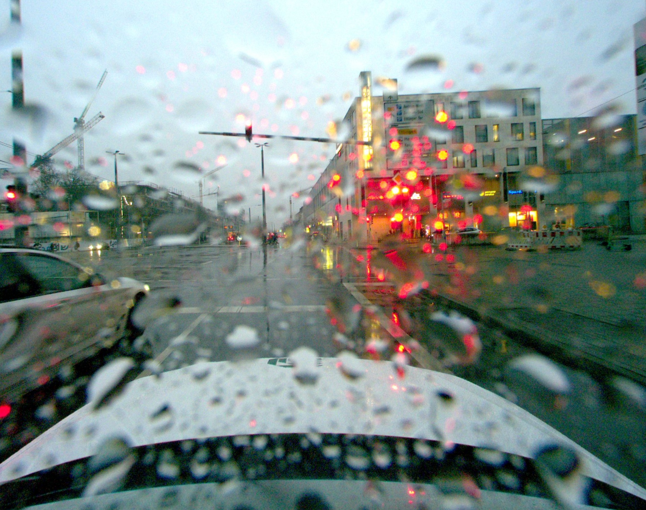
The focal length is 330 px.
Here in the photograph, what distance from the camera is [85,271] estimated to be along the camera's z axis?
3.66 meters

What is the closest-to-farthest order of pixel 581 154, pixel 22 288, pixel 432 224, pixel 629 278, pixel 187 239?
1. pixel 22 288
2. pixel 629 278
3. pixel 432 224
4. pixel 581 154
5. pixel 187 239

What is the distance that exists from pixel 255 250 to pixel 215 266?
5.52 meters

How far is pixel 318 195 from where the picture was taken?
59.2 metres

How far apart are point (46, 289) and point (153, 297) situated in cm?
226

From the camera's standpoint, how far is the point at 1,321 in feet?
7.88

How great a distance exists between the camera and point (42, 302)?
112 inches

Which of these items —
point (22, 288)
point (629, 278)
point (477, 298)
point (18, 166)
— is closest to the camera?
point (22, 288)

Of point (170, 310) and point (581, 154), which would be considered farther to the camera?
point (581, 154)

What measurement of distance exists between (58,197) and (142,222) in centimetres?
3777

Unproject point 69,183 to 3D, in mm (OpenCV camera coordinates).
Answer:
(-10736, -2979, 12841)

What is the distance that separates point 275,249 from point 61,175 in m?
34.6

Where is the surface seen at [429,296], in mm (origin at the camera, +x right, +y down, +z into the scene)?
(2429, 930, 8081)

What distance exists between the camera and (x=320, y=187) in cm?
5902

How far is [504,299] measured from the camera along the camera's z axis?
701 centimetres

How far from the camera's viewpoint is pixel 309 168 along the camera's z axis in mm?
58235

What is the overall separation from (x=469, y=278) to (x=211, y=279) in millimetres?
7999

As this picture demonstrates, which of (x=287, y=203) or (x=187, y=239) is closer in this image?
(x=287, y=203)

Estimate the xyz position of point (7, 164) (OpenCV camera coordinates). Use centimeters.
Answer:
(-1239, -351, 1160)

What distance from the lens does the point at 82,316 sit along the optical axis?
11.1ft

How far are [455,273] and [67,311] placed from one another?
1080 centimetres

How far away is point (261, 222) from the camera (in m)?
42.2

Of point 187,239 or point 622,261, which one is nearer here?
point 622,261
